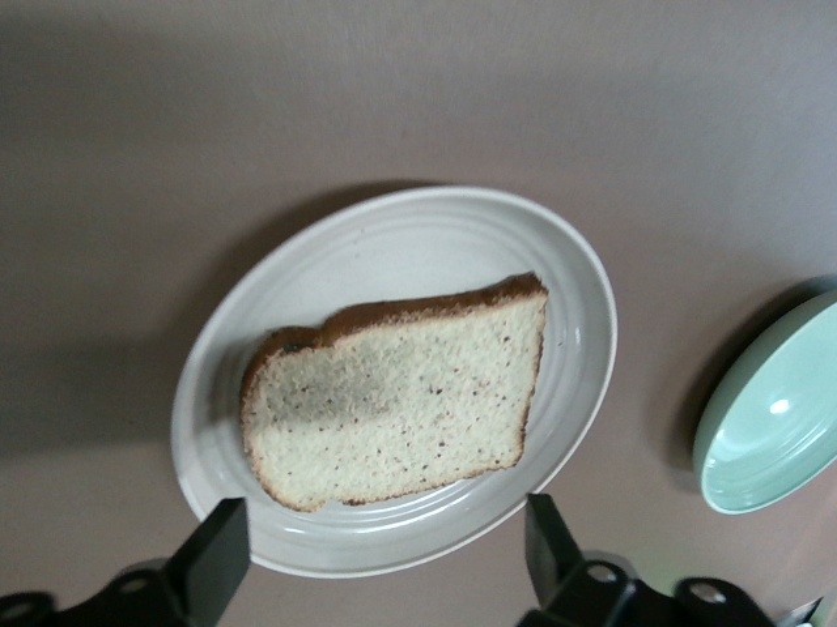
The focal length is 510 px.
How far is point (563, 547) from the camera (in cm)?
11.9
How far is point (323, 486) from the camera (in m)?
0.232
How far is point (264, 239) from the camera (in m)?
0.187
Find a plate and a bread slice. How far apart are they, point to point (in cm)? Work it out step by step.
Plate: pixel (432, 241), depth ≈ 20.8 cm
Bread slice: pixel (399, 399), depth ≈ 22.6 cm
Difference in the image plane ≈ 6.9 cm
Depth difference = 22.6 − 20.8 = 1.8 cm
Total distance = √(difference in the image plane² + depth difference²) = √(6.9² + 1.8²) = 7.1 cm
